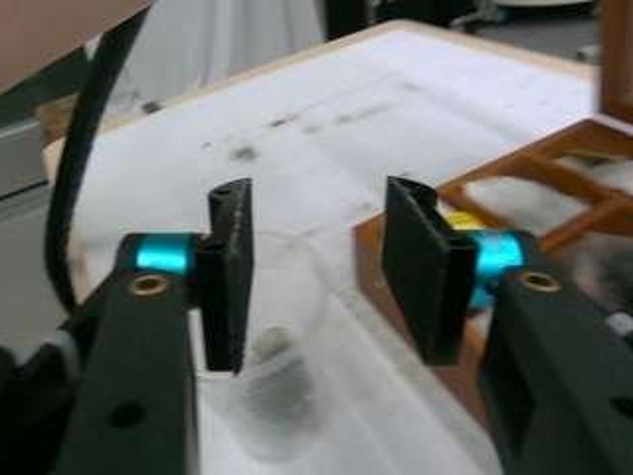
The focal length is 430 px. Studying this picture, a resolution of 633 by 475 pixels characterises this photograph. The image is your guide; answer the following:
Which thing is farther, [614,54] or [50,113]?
[50,113]

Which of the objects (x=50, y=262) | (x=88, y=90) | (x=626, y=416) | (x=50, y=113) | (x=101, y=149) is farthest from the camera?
(x=50, y=113)

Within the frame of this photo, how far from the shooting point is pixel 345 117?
453 mm

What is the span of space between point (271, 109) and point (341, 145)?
0.397 feet

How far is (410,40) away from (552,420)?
0.625 m

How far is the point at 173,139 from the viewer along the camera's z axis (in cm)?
46.0

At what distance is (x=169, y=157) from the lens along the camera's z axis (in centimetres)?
43.1

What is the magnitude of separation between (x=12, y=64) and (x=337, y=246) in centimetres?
21.3

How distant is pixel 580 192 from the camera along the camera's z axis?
0.252 meters

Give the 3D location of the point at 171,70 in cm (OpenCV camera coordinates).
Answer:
(-57.3, -65.8, 164.8)

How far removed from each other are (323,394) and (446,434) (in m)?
0.061

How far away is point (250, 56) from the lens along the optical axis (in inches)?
70.76

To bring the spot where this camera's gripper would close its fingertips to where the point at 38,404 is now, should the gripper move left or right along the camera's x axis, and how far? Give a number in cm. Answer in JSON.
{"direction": "left", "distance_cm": 4.0}

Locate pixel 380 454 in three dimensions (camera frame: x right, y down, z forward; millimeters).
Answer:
(29, 100, 201)

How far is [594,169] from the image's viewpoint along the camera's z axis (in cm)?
27.1

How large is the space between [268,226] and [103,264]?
0.130 m

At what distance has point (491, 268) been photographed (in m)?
0.088

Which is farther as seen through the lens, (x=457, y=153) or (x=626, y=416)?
(x=457, y=153)

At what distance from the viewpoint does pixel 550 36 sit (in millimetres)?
2386

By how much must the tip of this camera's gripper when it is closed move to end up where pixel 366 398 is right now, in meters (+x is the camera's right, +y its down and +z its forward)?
(0.025, 0.076, 0.109)

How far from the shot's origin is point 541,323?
0.223 ft

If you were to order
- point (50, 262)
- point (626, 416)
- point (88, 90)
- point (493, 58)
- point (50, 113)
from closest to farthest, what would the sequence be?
point (626, 416) < point (88, 90) < point (50, 262) < point (493, 58) < point (50, 113)

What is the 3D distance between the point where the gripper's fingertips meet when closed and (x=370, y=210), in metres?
0.226

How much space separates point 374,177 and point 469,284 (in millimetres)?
287

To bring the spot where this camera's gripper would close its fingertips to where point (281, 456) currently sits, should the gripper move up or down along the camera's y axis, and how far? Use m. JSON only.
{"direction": "down", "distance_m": 0.094}

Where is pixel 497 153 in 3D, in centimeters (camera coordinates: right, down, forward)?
(15.2, -7.1, 37.4)

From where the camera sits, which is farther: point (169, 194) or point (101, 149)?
point (101, 149)
